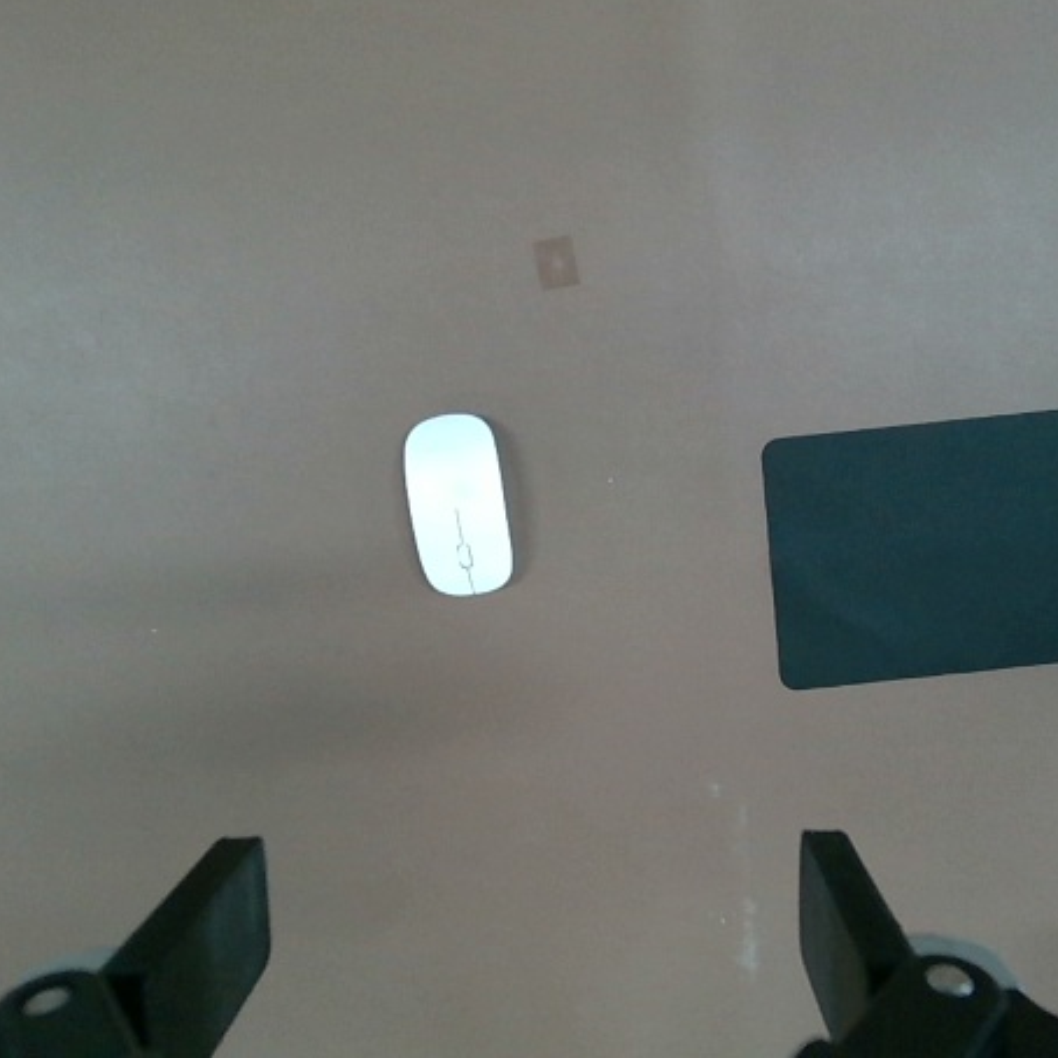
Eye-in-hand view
Along its longest axis, the white oval mouse measures 4 inches.
Edge to edge, the white oval mouse spans 2 inches.
The distance between the lens and the white oval mouse is 22 inches.
